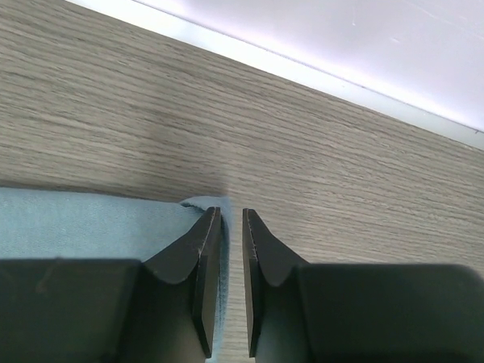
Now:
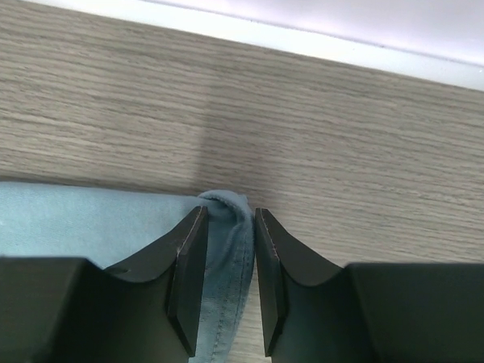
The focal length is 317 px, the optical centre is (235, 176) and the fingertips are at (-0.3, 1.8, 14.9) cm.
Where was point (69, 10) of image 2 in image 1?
[110, 17]
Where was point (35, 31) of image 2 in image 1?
[72, 33]
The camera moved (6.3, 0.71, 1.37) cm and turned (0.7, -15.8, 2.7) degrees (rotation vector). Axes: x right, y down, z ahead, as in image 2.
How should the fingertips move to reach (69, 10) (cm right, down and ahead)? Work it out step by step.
In image 1: (110, 17)
Lens distortion: small
Corrected for the turn = (110, 17) rotated by (-0.7, 15.8, -2.7) degrees = (197, 36)
Disparity in x = 197 - 69 = 128 px
Pixels from centre = 197 - 235 = -38 px
Depth = (focal length * move right - pixels from centre * move ahead) / disparity = (317 * 6.3 - (-38) * 1.37) / 128 = (1997.1 - (-52.06)) / 128 = 2049.16 / 128 = 16.0 cm
Right of the camera ~ -8.5 cm
Down from the camera ~ -8.5 cm
Offset = (right, down, depth) - fingertips = (-8.5, -8.5, 16.0) - (-0.3, 1.8, 14.9) = (-8.2, -10.3, 1.1) cm
Is that point where the fingertips would close? no
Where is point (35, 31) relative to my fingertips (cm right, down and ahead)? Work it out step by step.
In image 1: (72, 33)
Lens distortion: small
Corrected for the turn = (72, 33) rotated by (-0.7, 15.8, -2.7) degrees = (166, 56)
Disparity in x = 166 - 35 = 131 px
Pixels from centre = 166 - 235 = -69 px
Depth = (focal length * move right - pixels from centre * move ahead) / disparity = (317 * 6.3 - (-69) * 1.37) / 131 = (1997.1 - (-94.53)) / 131 = 2091.63 / 131 = 16.0 cm
Right of the camera = (x - centre x) * depth / focal length = (35 - 235) * 16.0 / 317 = -10.1 cm
Down from the camera = (y - centre y) * depth / focal length = (31 - 176) * 16.0 / 317 = -7.3 cm
Offset = (right, down, depth) - fingertips = (-10.1, -7.3, 16.0) - (-0.3, 1.8, 14.9) = (-9.8, -9.1, 1.1) cm
Is that point where the fingertips would close? no
